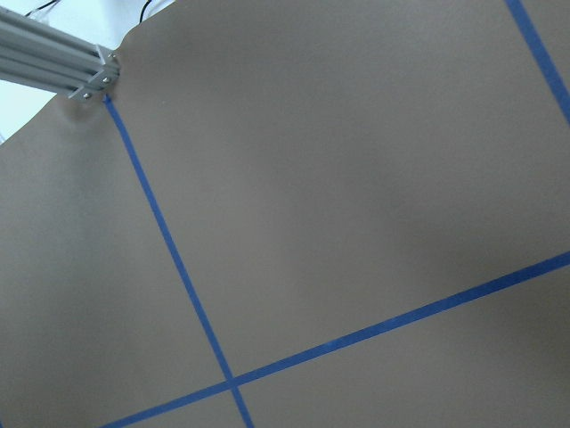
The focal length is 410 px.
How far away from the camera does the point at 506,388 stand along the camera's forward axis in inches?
14.03

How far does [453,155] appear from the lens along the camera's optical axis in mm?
360

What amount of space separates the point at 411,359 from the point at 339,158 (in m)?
0.201

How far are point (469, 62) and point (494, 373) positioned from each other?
27.0 cm

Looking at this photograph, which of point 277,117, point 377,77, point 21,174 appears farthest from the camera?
point 21,174

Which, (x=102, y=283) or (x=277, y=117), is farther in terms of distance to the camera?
(x=102, y=283)

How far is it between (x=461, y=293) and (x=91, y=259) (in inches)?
16.80

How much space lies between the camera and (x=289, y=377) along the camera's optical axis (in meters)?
0.428

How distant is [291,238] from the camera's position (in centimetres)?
41.8

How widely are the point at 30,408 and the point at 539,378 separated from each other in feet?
2.055

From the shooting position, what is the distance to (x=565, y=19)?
1.066 ft

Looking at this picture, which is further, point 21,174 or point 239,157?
point 21,174

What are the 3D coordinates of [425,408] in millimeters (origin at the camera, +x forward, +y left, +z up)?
(381, -130, -182)

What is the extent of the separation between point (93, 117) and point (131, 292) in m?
0.217

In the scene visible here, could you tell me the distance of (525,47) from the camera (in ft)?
1.103

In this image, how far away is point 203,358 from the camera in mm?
464

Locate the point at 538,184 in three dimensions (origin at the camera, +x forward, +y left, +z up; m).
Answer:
(0.339, -0.209, 0.024)

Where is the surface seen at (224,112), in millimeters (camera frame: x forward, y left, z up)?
(436, 64, 106)

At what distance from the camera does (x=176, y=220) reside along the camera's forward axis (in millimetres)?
466

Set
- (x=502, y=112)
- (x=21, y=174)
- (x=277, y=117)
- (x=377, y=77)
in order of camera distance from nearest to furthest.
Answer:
(x=502, y=112) < (x=377, y=77) < (x=277, y=117) < (x=21, y=174)

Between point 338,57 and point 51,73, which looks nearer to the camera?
point 338,57

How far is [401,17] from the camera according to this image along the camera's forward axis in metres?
0.369

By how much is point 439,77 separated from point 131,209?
14.22 inches
